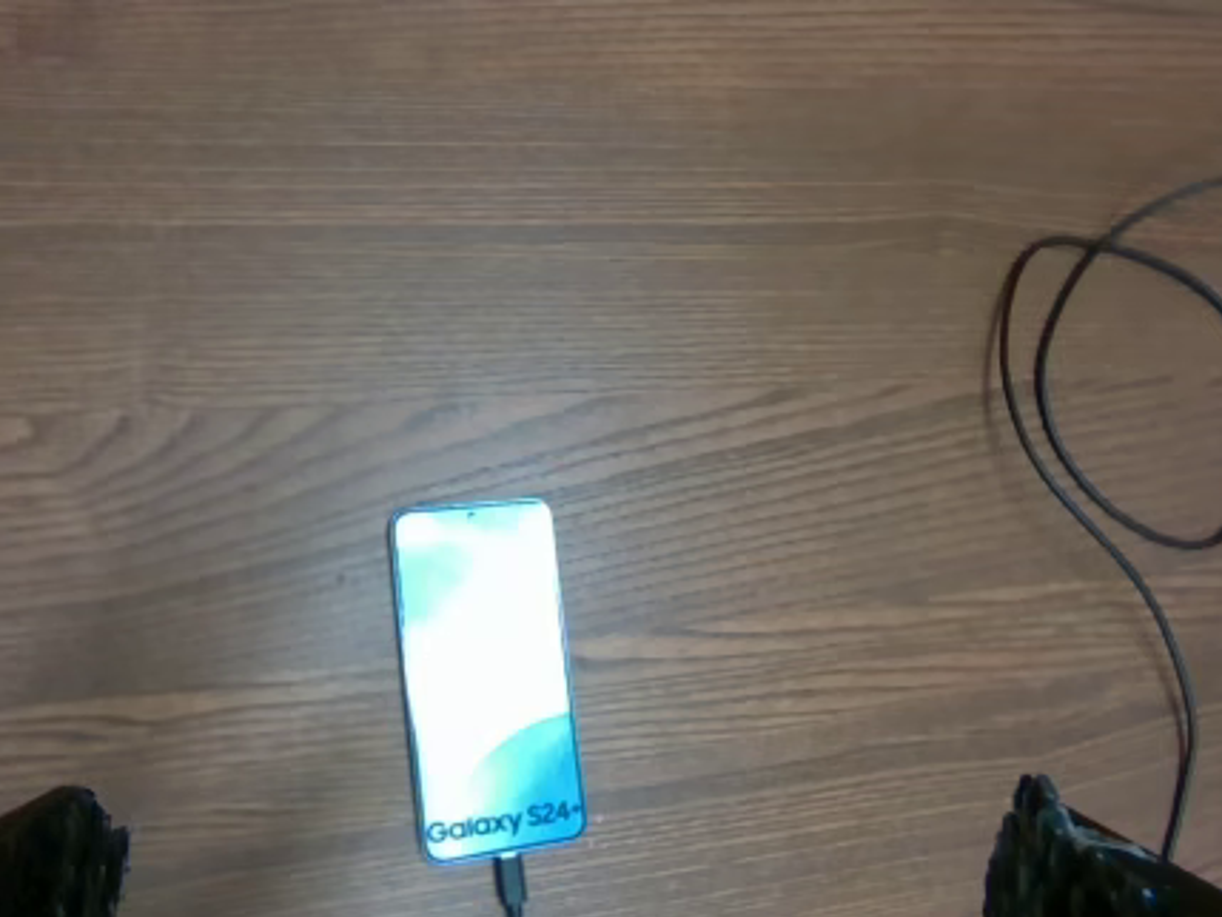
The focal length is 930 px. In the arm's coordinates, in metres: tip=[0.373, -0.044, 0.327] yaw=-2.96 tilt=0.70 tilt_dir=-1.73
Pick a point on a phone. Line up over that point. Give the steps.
Phone: pixel (485, 650)
Where the gripper would land: (356, 728)
Offset right in the picture ≈ 0.055 m
Offset up in the picture ≈ 0.036 m
Picture right, in the arm's axes = (cos(yaw), sin(yaw)) = (cos(-2.96), sin(-2.96)) = (-0.984, -0.181)
Picture up, in the arm's axes = (-sin(yaw), cos(yaw)) = (0.181, -0.984)
Move = offset right * picture right + offset up * picture up = 0.055 * (-0.984, -0.181) + 0.036 * (0.181, -0.984) = (-0.048, -0.045) m
Goal = tip + move = (0.373, -0.044) + (-0.048, -0.045) = (0.325, -0.089) m
Length of the move = sqrt((-0.048)^2 + (-0.045)^2) = 0.066 m
Already lined up (within 0.02 m)? 0.066 >= 0.02, so no
